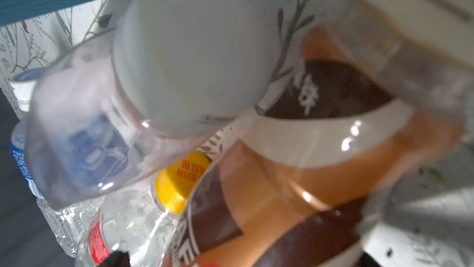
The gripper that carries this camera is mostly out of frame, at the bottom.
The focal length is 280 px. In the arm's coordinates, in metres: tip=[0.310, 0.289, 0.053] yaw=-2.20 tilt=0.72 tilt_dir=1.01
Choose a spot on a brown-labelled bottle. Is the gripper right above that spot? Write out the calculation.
Brown-labelled bottle: at (249, 245)
Spot straight below the gripper: (237, 266)
Error right in the image ≈ 0.010 m
Error up in the image ≈ 0.027 m
Image right, in the arm's axes = (cos(yaw), sin(yaw)) = (cos(-2.20), sin(-2.20)) = (-0.589, -0.808)
Image up, in the arm's axes = (-sin(yaw), cos(yaw)) = (0.808, -0.589)
Move = error right × image right + error up × image up = 0.010 × (-0.589, -0.808) + 0.027 × (0.808, -0.589) = (0.016, -0.024) m
Target = tip + move = (0.310, 0.289) + (0.016, -0.024) = (0.326, 0.265) m
Length of the move = √(0.016² + (-0.024)²) = 0.029 m
Lined up (within 0.02 m)? 0.029 ≥ 0.02, so no
